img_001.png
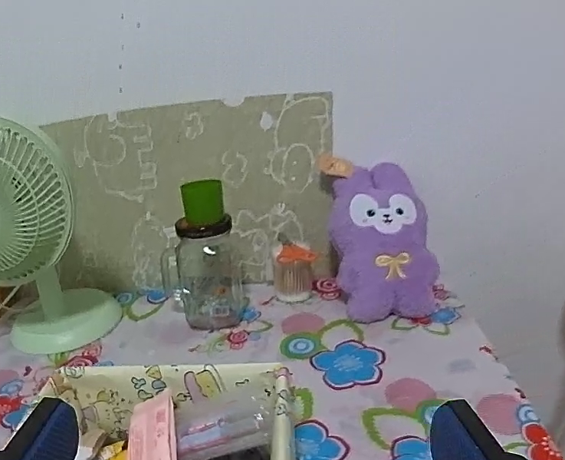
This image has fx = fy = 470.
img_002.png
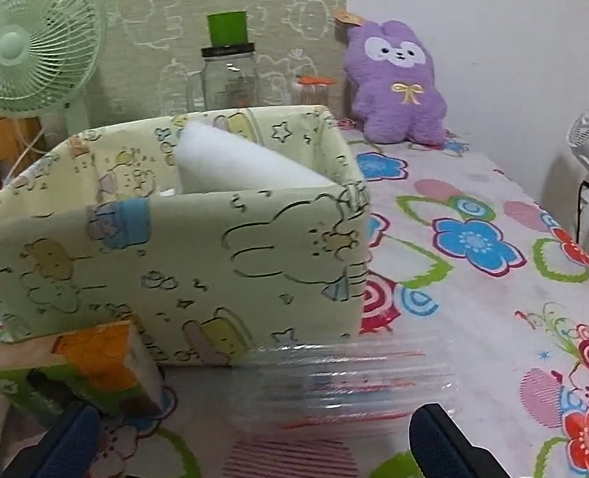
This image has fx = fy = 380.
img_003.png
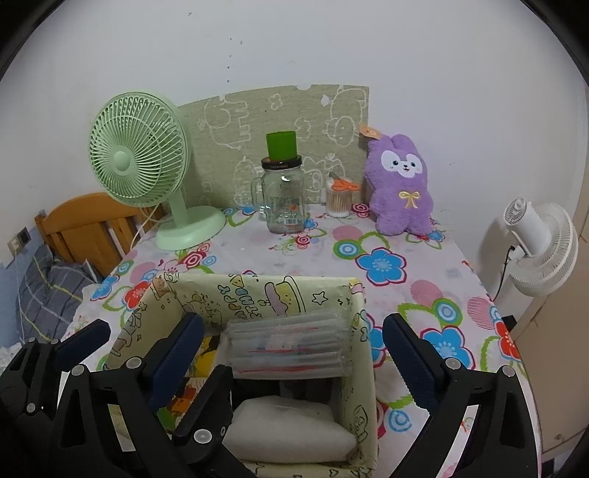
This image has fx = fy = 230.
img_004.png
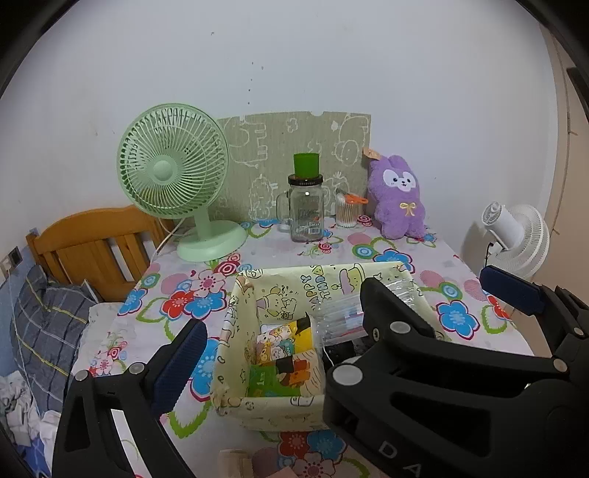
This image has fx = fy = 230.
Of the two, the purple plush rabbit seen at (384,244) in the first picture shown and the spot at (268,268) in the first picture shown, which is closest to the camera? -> the purple plush rabbit seen at (384,244) in the first picture shown
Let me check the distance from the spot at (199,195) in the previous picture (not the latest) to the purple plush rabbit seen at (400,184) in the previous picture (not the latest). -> 47.1 cm
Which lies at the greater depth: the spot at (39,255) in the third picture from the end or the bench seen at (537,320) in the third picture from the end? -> the bench seen at (537,320) in the third picture from the end
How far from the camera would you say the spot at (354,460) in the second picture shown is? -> 14.1 cm
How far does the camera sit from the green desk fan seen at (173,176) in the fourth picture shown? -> 30.6 cm
